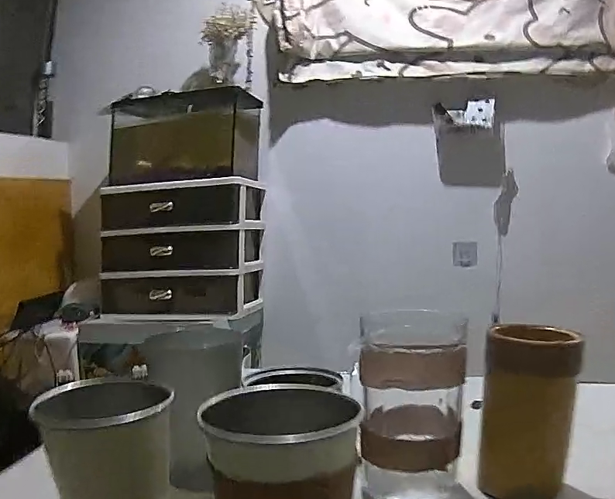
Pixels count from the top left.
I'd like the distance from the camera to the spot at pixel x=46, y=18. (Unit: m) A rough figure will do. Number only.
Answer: 1.4
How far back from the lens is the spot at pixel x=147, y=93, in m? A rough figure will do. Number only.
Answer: 1.2
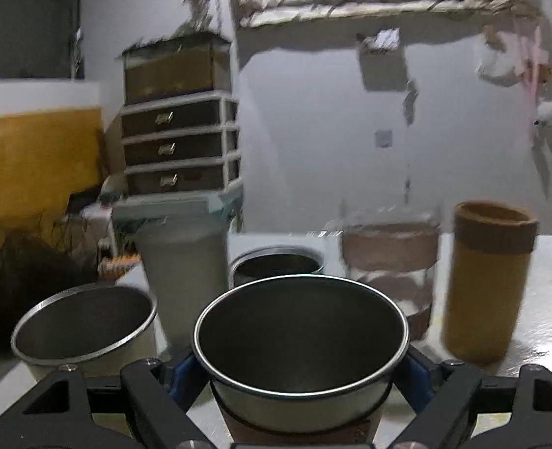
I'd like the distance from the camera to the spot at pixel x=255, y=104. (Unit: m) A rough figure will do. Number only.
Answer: 1.1
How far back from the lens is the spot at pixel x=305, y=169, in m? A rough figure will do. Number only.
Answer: 1.2
